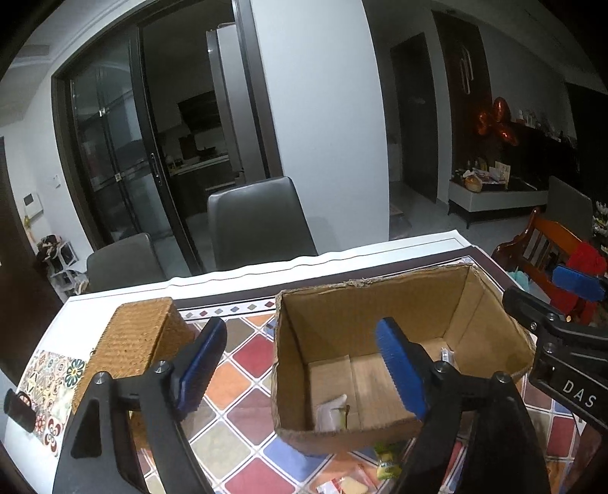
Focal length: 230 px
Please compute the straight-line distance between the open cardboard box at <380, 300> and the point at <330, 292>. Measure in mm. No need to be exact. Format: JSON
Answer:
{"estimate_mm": 60}
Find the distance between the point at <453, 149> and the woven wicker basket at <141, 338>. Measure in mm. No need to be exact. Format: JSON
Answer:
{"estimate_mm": 2647}
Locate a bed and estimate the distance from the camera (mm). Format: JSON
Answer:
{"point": null, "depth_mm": null}
